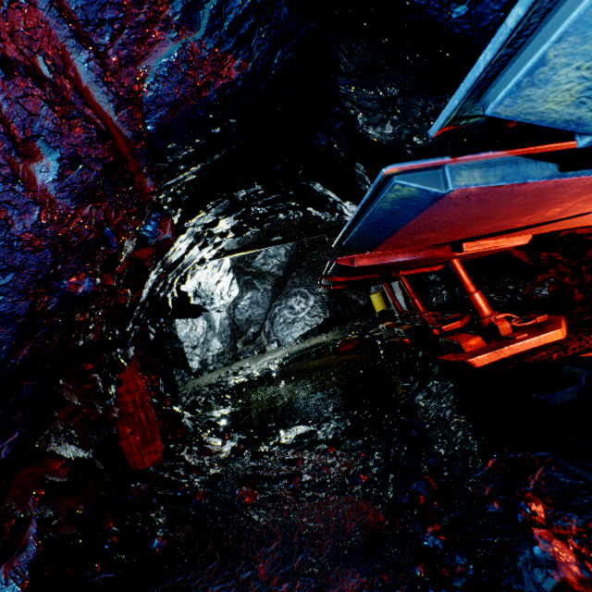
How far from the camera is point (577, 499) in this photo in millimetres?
1850

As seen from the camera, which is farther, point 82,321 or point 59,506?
point 59,506

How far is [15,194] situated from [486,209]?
267 centimetres

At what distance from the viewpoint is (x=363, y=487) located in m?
2.81

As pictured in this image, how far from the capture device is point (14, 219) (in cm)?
122

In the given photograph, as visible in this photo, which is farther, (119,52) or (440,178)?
(440,178)

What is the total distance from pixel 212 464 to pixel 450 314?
6791mm

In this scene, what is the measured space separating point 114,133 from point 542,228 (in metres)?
3.81

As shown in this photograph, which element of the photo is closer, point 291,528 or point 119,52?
point 119,52

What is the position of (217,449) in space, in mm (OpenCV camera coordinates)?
(-1309, 2564, 4957)

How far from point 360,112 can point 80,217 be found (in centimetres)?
241

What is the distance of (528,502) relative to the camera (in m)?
1.86

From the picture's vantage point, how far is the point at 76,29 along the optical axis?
3.72 feet

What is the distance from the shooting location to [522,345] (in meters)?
4.37

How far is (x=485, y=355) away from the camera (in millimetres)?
4383

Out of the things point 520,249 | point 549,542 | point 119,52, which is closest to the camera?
point 119,52

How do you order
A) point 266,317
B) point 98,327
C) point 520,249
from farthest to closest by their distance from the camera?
1. point 266,317
2. point 520,249
3. point 98,327

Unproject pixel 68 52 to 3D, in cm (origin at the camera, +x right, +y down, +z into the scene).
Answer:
(-89, -96, 116)

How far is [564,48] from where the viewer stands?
59cm

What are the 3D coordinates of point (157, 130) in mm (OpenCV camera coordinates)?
(-739, -882, 1582)

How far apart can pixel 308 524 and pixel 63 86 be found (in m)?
3.29

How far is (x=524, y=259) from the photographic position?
6293 millimetres

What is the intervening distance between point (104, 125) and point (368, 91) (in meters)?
1.84
